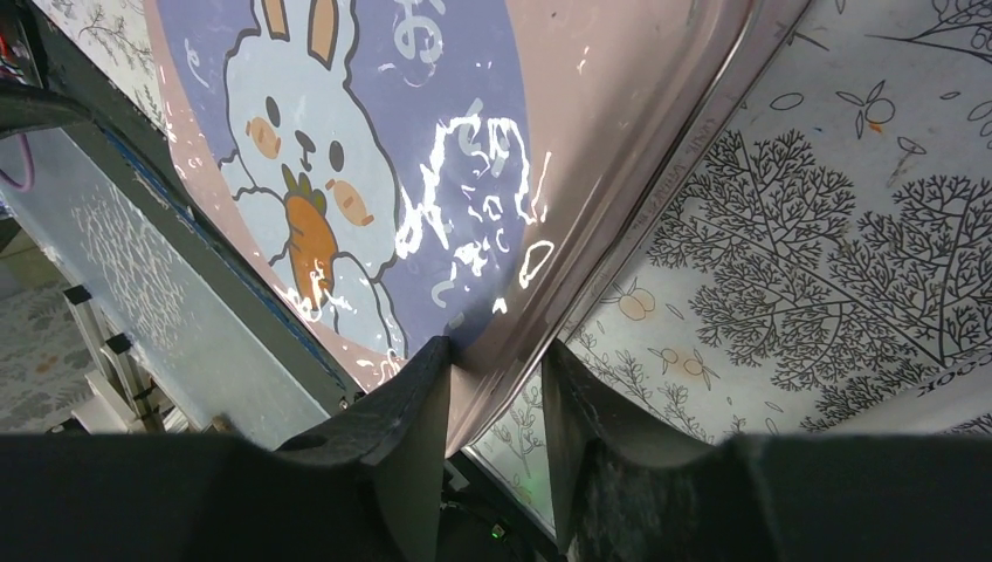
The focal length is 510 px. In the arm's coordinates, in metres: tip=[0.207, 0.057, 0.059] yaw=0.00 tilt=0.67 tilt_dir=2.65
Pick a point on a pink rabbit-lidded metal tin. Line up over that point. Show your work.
Pink rabbit-lidded metal tin: pixel (435, 149)
Spot straight below the gripper: (498, 348)
Error right in the picture ≈ -0.014 m
Error up in the picture ≈ 0.058 m
Picture right, in the arm's axes = (cos(yaw), sin(yaw)) = (cos(0.00), sin(0.00)) = (1.000, 0.000)
Picture up, in the arm's axes = (-sin(yaw), cos(yaw)) = (0.000, 1.000)
Move = error right · picture right + error up · picture up = -0.014 · (1.000, 0.000) + 0.058 · (0.000, 1.000) = (-0.014, 0.058) m
Goal = tip + move = (0.207, 0.057) + (-0.014, 0.058) = (0.193, 0.115) m
Distance to move = √((-0.014)² + 0.058²) = 0.060 m
Lined up before the move (within 0.02 m)? 0.060 ≥ 0.02, so no
